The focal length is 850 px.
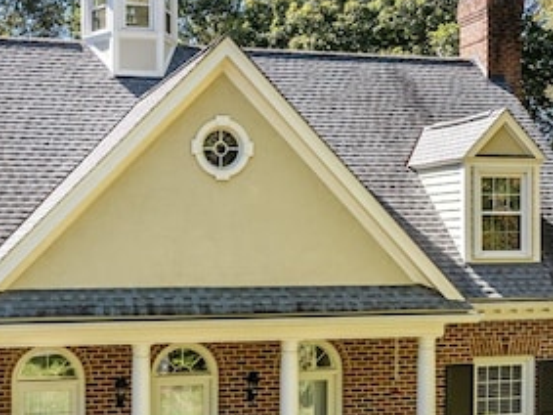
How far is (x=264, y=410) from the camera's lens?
13.6m

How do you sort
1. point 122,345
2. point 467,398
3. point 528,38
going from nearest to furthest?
point 122,345 → point 467,398 → point 528,38

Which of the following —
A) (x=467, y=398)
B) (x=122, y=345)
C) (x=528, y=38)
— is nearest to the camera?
(x=122, y=345)

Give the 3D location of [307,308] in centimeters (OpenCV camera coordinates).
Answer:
(41, 139, 1179)

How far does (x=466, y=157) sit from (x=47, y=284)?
7490 mm

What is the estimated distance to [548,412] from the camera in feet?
48.9

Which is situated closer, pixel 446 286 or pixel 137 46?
pixel 446 286

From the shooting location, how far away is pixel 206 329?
11277 millimetres

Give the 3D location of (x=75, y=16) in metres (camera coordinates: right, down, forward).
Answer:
(-8.59, -8.14, 35.76)

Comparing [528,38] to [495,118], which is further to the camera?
[528,38]

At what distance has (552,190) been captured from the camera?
1670cm

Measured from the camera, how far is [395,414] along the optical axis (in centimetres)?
1423

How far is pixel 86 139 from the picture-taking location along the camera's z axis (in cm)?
1425

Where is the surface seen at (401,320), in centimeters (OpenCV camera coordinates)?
(173, 159, 1220)

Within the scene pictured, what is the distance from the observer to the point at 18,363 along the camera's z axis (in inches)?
477

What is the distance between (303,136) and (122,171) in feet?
8.53

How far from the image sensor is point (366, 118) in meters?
16.8

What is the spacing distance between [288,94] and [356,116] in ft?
4.52

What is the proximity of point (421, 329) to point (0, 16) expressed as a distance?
93.9 feet

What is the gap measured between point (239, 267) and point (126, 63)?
585cm

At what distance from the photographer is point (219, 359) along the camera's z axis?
43.8ft

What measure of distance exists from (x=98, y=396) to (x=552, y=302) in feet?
24.8

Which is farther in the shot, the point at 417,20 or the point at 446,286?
the point at 417,20
